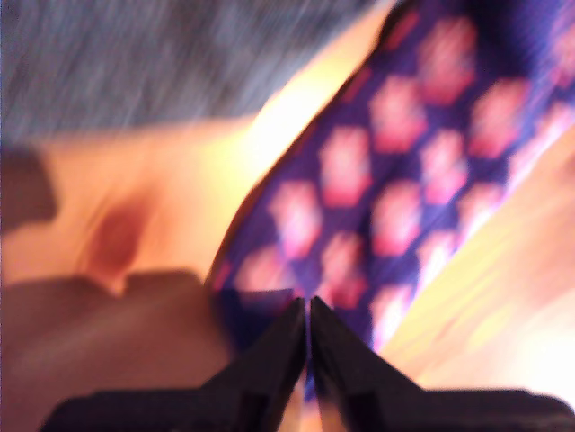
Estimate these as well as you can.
If you stretched a string from the surface at (561, 112) straight to the surface at (39, 349), how long would it be, in centimetres? Number only.

23.8

If you stretched a string from the surface at (393, 320) straight to the surface at (454, 315), how long would it be, in centimetres? Number only.

4.5

If you stretched a string from the surface at (484, 385) straight to the surface at (85, 181), how long would it be, in centimetres? Number only.

20.6

Tell which is farther away: the surface at (454, 315) or the surface at (39, 349).

surface at (454, 315)

Does the surface at (85, 181) sit beyond the 7.1 centimeters mark from the camera? Answer yes or no.

Yes

What distance separates the surface at (393, 320) from the camera, in centimetres? Number only.

16.9

